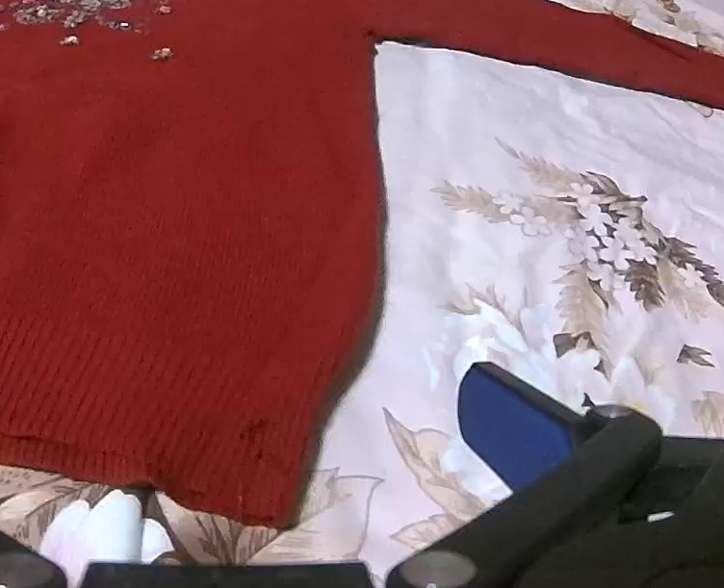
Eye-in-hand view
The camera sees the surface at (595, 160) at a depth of 43 cm.
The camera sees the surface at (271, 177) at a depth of 36 cm.
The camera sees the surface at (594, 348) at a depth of 32 cm.
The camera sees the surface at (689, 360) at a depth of 33 cm.
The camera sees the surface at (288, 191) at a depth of 35 cm.
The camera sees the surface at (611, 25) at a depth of 57 cm.
